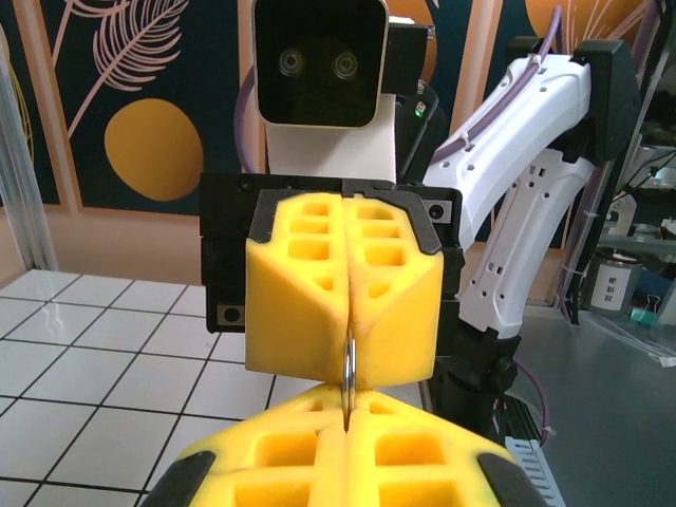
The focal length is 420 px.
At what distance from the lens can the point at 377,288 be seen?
0.308 ft

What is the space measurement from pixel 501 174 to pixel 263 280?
0.272m

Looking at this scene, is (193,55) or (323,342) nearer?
(323,342)

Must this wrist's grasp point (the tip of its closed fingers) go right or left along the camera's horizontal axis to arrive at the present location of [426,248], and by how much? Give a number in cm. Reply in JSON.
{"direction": "right", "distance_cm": 2.2}

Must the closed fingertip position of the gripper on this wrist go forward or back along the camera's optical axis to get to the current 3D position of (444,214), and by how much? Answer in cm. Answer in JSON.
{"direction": "forward", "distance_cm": 7.3}

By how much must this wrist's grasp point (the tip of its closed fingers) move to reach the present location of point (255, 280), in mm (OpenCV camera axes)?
(-20, -28, 5)

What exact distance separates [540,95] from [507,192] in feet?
0.396

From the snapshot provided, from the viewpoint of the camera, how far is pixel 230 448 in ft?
0.215

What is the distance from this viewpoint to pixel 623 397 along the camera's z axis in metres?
0.580

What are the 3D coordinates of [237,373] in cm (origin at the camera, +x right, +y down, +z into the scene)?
(-13.5, 16.1, 57.0)

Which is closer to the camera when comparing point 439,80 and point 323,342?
point 323,342

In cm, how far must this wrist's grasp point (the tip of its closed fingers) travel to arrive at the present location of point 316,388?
1.0

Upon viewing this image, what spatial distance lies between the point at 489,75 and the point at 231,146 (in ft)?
1.433

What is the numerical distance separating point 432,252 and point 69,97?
812 millimetres

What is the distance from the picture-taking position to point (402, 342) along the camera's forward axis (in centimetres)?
9.3

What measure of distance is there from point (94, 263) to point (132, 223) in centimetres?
12.8

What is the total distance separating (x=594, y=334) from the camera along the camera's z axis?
71.6 centimetres

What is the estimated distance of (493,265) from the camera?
43.2cm

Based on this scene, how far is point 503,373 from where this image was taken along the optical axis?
17.17 inches

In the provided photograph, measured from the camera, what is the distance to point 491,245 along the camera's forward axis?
43.7 cm

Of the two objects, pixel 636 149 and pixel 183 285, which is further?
pixel 183 285

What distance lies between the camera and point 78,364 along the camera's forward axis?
0.562 m

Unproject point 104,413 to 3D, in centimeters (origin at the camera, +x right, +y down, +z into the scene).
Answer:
(-27.6, 18.8, 49.3)

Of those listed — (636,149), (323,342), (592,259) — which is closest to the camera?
(323,342)

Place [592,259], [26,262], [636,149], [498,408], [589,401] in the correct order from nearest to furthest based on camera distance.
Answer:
1. [498,408]
2. [589,401]
3. [636,149]
4. [592,259]
5. [26,262]

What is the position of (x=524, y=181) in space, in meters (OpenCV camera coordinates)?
(0.183, -0.073, 0.404)

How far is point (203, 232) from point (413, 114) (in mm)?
134
